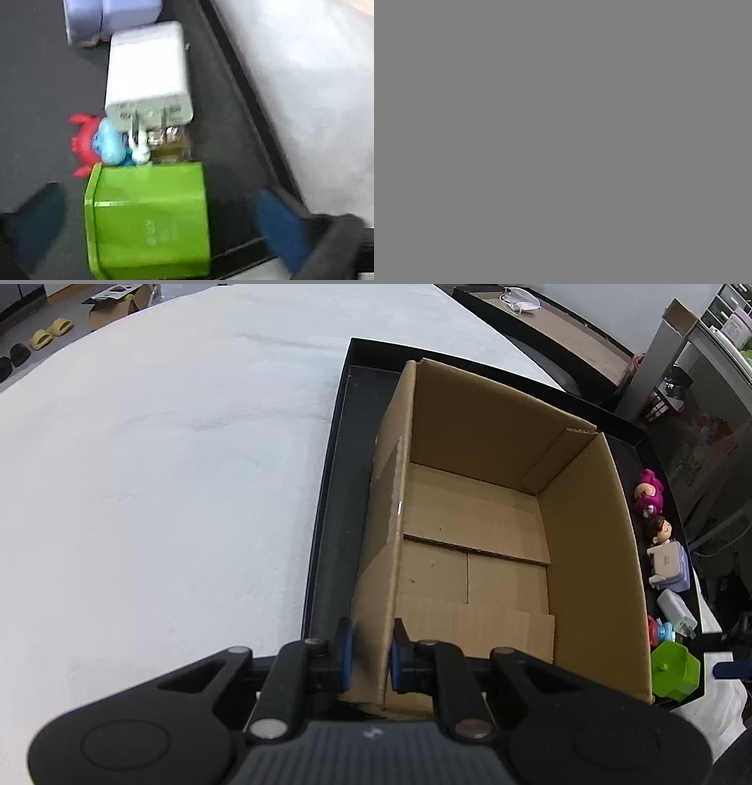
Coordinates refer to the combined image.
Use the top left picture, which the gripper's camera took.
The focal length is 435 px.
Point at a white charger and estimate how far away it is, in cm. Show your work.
Location: (148, 70)
Edge pixels: (107, 82), (187, 73)
Size in the image = sqrt((187 - 107)^2 + (82 - 73)^2) = 81 px
True size ≈ 3.5 cm
Distance from the camera = focal length * true size / size in the image = 435 * 3.5 / 81 = 18.8 cm
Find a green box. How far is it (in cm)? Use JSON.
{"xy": [148, 221], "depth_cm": 15.7}
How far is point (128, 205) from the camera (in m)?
0.16
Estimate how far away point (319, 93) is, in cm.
19.3
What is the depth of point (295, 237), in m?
0.10
